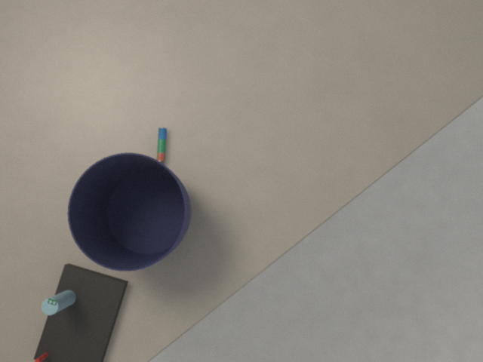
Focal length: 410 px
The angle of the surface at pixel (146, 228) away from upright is 90°.
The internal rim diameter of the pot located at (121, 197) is 119 millimeters.
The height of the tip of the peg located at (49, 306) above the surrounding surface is 50 millimeters.
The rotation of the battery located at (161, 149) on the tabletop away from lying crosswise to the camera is 87°.
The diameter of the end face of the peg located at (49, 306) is 19 millimeters.
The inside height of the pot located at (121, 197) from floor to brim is 101 millimeters.
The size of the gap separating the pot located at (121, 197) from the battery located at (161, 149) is 12 millimeters.
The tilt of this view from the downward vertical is 5°.
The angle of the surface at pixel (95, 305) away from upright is 90°.
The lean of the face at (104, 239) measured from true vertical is 6°.
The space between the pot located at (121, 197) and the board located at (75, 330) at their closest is 34 millimeters.
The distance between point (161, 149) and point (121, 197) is 80 millimeters.
